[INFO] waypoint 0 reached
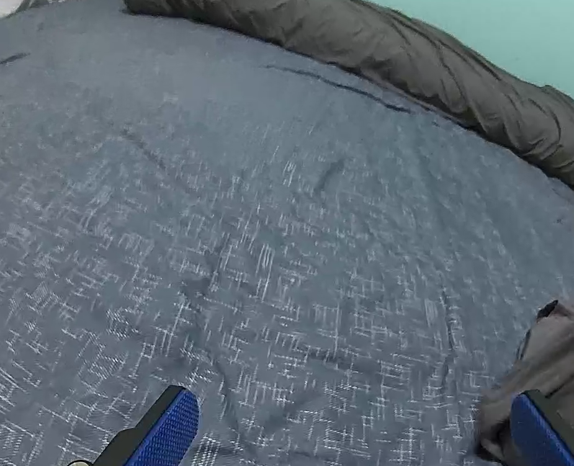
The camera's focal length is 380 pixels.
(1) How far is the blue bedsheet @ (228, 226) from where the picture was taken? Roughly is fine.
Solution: 30 cm
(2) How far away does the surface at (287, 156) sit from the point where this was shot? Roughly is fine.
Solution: 43 cm
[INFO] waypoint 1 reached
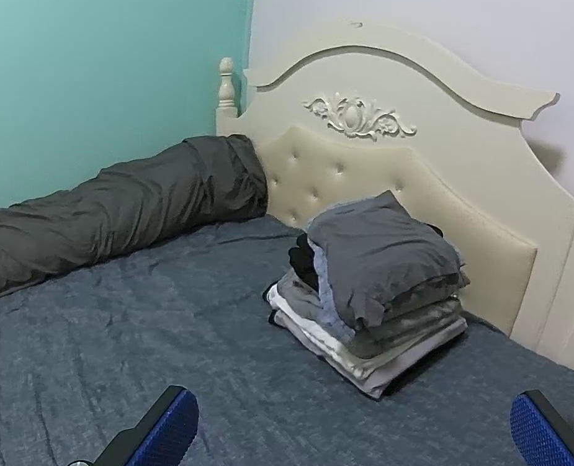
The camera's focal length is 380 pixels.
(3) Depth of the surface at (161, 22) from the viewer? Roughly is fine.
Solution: 124 cm
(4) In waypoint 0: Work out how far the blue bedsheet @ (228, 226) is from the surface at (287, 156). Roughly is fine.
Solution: 16 cm
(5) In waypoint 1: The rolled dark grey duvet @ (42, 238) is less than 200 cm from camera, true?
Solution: Yes
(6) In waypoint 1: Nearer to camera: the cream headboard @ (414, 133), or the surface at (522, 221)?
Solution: The surface at (522, 221)
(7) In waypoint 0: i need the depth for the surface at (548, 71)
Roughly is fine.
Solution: 98 cm
